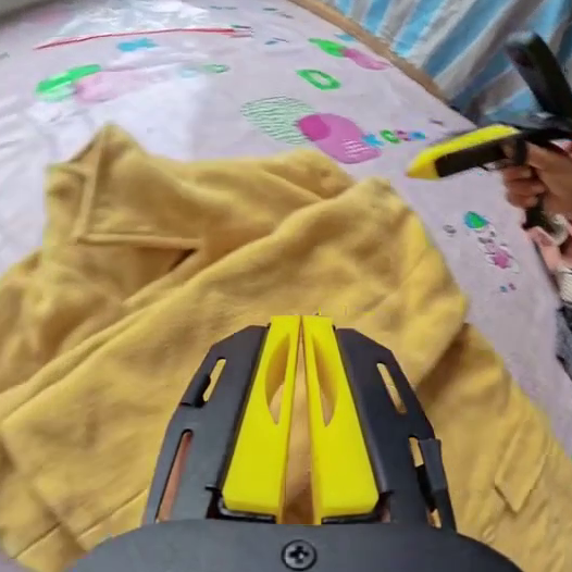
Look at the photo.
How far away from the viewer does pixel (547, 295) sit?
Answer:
19.4 inches.
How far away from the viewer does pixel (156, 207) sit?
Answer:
10.6 inches.
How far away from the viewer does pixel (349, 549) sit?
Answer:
1.6 inches.
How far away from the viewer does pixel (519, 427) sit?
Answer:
11.2 inches.
